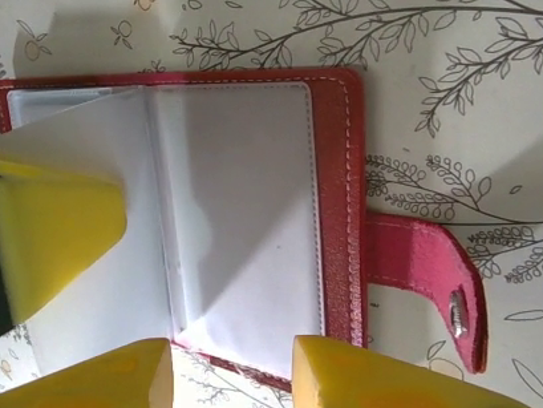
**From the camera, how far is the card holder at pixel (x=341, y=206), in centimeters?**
14.4cm

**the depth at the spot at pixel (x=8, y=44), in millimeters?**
202mm

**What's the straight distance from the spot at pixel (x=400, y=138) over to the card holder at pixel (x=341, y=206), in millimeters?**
24mm

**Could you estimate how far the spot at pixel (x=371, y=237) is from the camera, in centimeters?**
15.0cm

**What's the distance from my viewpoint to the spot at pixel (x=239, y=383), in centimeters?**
19.6cm

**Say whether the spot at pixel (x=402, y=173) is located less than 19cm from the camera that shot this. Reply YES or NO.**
YES

